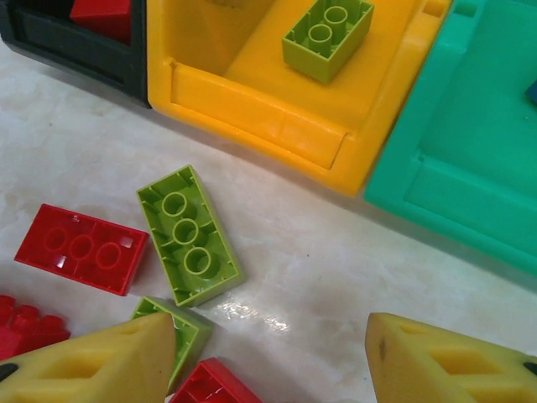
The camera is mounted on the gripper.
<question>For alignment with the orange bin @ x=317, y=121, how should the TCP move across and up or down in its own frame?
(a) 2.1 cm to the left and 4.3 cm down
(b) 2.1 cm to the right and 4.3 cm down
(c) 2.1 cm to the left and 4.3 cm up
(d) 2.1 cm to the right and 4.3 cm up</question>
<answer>d</answer>
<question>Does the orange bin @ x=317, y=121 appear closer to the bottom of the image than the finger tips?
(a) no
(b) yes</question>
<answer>a</answer>
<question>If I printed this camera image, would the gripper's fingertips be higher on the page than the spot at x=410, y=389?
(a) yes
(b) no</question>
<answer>a</answer>
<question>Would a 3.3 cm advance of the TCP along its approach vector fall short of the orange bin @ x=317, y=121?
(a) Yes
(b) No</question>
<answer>a</answer>
